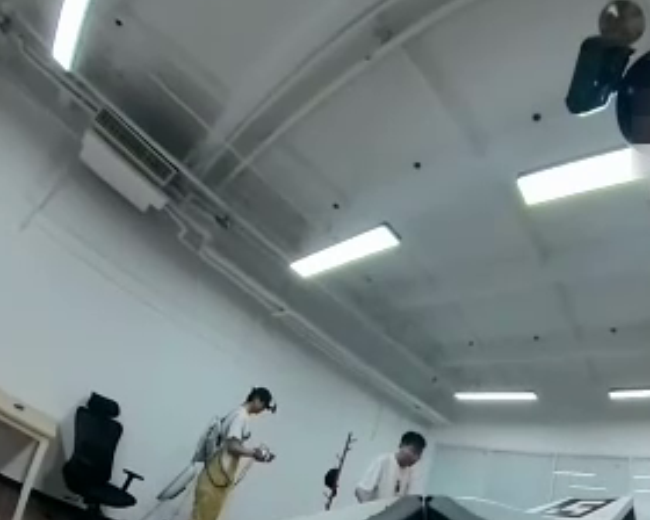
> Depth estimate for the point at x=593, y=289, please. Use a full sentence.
The scene depth at the point at x=593, y=289 is 2.96 m.
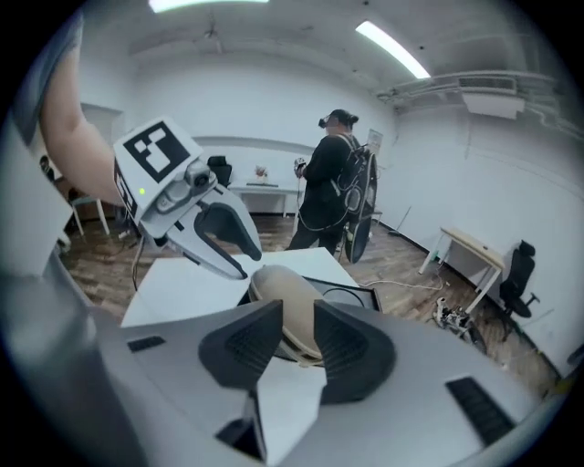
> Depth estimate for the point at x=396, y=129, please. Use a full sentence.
The scene depth at the point at x=396, y=129 is 2.49 m.
